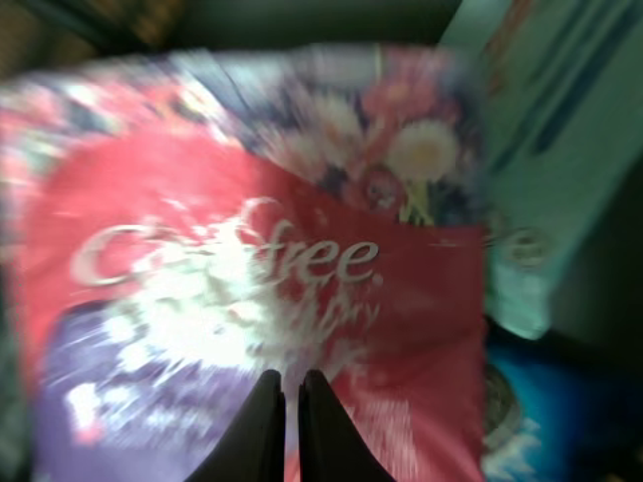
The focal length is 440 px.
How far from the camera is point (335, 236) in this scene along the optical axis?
0.324ft

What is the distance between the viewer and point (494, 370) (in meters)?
0.161

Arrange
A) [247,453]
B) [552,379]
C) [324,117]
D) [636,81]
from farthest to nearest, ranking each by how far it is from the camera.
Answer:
[552,379]
[636,81]
[324,117]
[247,453]

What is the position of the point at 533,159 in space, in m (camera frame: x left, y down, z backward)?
(-0.067, -0.026, -0.143)

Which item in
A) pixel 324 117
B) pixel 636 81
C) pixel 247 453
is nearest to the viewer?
pixel 247 453

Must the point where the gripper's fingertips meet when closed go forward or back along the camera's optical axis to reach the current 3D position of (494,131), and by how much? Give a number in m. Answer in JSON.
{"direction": "forward", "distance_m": 0.049}

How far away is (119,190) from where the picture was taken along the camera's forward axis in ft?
0.328

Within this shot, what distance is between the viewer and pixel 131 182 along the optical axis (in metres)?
0.100

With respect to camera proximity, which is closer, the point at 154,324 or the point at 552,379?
the point at 154,324

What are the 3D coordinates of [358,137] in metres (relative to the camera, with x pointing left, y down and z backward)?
(-0.008, -0.023, -0.095)

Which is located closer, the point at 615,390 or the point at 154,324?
the point at 154,324

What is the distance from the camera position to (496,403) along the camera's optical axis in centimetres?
16.1

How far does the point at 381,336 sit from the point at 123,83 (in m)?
0.085

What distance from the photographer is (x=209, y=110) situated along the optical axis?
9.7 centimetres

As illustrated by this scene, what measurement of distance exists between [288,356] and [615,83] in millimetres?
127

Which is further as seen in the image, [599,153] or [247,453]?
[599,153]

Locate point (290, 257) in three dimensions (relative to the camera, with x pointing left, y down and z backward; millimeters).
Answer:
(7, 4, -98)

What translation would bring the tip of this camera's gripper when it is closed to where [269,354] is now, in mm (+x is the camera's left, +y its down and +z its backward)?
(4, -8, -6)

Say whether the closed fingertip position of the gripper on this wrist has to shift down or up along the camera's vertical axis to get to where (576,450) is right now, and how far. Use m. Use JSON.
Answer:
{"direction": "down", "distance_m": 0.042}

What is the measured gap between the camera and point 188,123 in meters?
0.098

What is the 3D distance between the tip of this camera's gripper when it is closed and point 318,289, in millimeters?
24

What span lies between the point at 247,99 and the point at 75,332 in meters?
0.071

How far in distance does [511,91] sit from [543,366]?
9.6 cm

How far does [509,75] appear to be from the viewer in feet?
0.463

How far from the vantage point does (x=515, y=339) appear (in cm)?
16.1

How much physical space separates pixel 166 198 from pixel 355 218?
4.4cm
